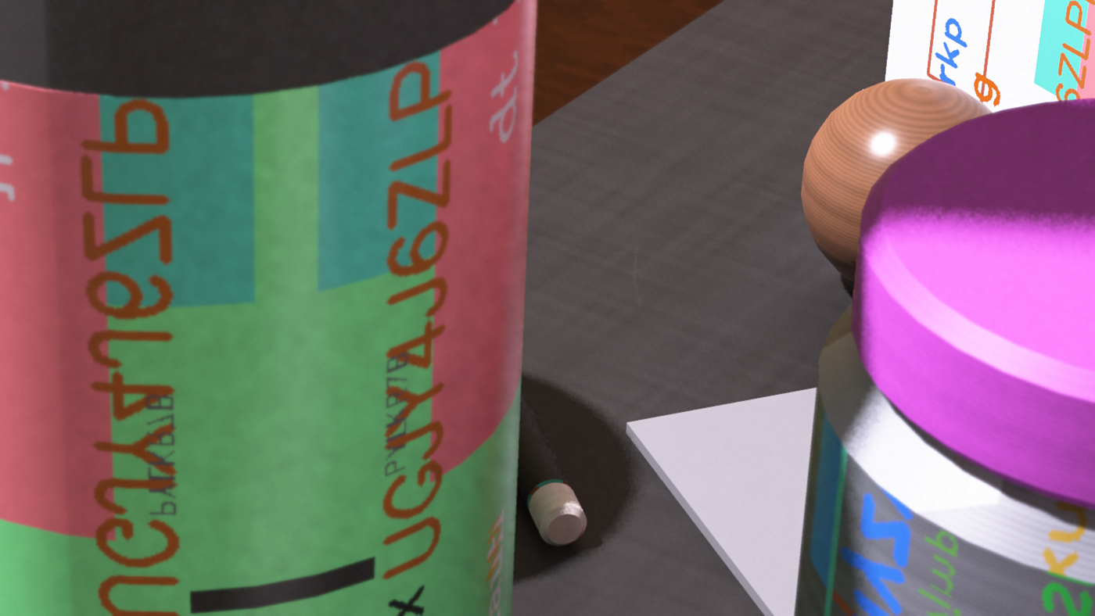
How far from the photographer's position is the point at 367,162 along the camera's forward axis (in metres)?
0.31

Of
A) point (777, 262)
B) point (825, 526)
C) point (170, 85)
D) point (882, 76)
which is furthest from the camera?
point (882, 76)

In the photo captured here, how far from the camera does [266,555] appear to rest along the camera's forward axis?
1.062 ft

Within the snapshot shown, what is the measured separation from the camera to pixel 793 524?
19.66 inches

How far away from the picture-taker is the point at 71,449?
31.6 cm

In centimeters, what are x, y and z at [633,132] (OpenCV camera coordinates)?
(1.7, -3.5, 62.1)

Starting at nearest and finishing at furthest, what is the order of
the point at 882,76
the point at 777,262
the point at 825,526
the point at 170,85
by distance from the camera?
the point at 170,85 < the point at 825,526 < the point at 777,262 < the point at 882,76

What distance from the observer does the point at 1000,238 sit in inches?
12.31

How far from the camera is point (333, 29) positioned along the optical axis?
296mm

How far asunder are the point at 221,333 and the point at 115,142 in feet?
0.08

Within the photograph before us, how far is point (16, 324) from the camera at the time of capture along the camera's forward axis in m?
0.31

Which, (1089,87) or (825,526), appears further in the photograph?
(1089,87)

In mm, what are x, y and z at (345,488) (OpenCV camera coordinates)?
(-21, 19, 324)

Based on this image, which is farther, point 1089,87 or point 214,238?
point 1089,87

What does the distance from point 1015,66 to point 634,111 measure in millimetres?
78

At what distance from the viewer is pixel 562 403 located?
0.53 m

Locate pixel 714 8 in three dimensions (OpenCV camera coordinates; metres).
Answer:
(0.036, -0.065, 0.672)

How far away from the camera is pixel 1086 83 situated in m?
0.58

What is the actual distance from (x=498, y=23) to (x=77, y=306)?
2.00 inches

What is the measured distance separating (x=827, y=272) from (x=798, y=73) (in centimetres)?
8.3

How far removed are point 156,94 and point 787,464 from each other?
0.779 feet

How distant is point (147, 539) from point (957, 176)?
0.09 meters
